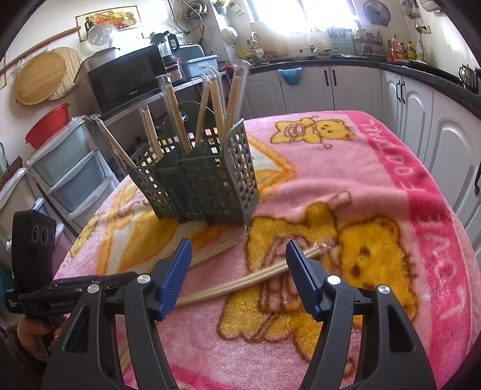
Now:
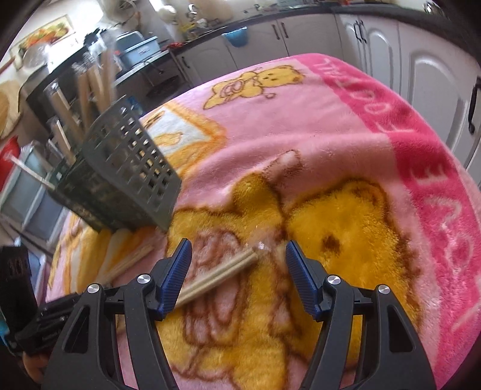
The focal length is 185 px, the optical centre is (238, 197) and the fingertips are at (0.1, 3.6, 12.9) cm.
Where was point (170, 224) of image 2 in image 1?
[250, 225]
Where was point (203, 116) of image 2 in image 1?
[272, 149]
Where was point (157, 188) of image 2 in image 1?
[248, 196]
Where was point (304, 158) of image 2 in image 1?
[353, 198]
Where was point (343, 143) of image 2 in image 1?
[378, 193]
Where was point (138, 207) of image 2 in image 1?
[228, 206]
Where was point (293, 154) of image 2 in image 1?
[347, 194]
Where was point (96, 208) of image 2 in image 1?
[179, 197]
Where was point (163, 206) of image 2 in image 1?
[248, 210]
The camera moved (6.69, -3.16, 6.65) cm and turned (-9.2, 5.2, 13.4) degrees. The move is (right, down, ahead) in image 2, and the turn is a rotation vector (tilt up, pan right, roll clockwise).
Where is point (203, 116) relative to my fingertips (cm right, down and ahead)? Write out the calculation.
Match in image 1: (272, 149)
Lens distortion: too large to triangulate
Estimated depth ~ 29.9 cm
Right of the camera ~ -6.2 cm
Down from the camera ~ -14.2 cm
Offset = (right, down, depth) - fingertips = (-6.2, -14.2, 29.9) - (0.1, 3.6, 12.9) = (-6.3, -17.8, 17.0) cm
Would the fingertips close on that exact spot? no
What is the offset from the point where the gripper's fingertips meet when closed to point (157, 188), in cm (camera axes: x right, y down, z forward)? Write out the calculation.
Match in image 1: (248, 196)
Lens distortion: too large to triangulate
Estimated depth ~ 17.1 cm
Right of the camera ~ -8.0 cm
Down from the camera ~ -0.9 cm
Offset = (right, down, depth) - fingertips = (-8.0, -0.9, 17.1) - (0.1, 3.6, 12.9) = (-8.1, -4.5, 4.2) cm
Would the fingertips close on that exact spot? no
